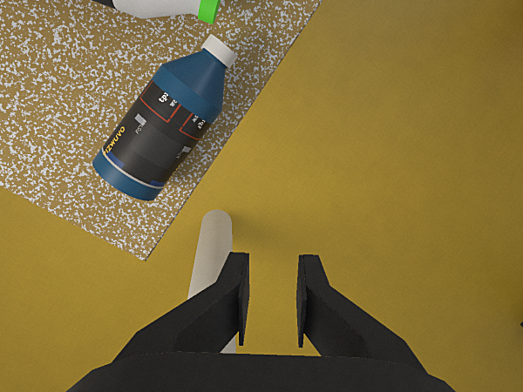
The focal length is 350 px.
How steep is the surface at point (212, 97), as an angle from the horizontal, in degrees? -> about 50 deg
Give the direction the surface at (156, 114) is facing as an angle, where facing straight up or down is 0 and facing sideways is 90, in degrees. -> about 16 deg
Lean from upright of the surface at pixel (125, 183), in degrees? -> about 83 deg
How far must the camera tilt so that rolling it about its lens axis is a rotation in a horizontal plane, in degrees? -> about 18 deg
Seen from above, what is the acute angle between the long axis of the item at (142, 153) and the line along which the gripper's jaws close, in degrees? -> about 53 deg
